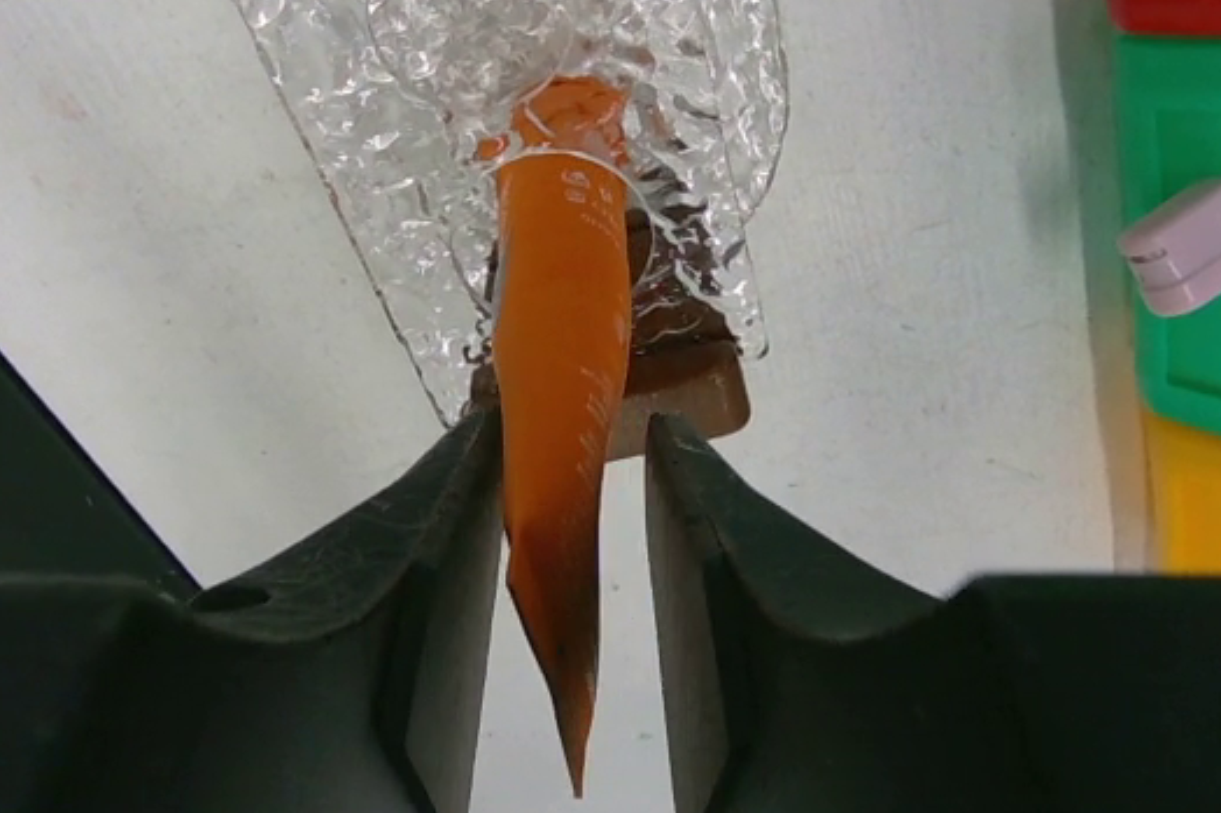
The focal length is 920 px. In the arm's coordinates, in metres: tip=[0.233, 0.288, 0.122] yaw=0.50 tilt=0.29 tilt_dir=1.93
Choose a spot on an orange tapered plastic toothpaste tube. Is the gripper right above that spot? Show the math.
Orange tapered plastic toothpaste tube: at (560, 341)
Spot straight below the gripper: (571, 431)
Error right in the picture ≈ -0.002 m
Error up in the picture ≈ 0.023 m
Picture right, in the arm's axes = (cos(yaw), sin(yaw)) = (cos(0.50), sin(0.50)) = (0.878, 0.479)
Picture up, in the arm's axes = (-sin(yaw), cos(yaw)) = (-0.479, 0.878)
Move = error right × picture right + error up × picture up = -0.002 × (0.878, 0.479) + 0.023 × (-0.479, 0.878) = (-0.013, 0.019) m
Goal = tip + move = (0.233, 0.288) + (-0.013, 0.019) = (0.220, 0.307) m
Distance to move = √((-0.013)² + 0.019²) = 0.023 m
Lined up (within 0.02 m)? 0.023 ≥ 0.02, so no
